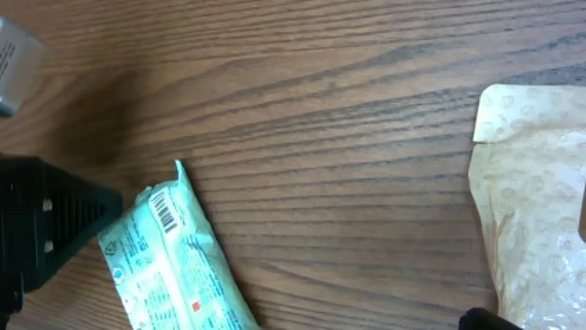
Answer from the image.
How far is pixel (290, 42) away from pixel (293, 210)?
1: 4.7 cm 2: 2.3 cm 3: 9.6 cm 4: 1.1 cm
3
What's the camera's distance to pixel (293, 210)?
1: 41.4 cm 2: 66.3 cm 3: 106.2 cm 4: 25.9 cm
4
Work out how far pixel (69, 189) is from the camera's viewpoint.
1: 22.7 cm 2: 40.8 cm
1
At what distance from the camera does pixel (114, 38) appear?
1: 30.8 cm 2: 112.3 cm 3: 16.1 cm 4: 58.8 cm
1
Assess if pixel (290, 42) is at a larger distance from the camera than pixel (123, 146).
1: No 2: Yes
1
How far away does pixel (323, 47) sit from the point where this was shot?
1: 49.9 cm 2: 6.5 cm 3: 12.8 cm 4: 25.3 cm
4
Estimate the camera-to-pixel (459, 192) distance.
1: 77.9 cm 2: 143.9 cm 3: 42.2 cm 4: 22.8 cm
4
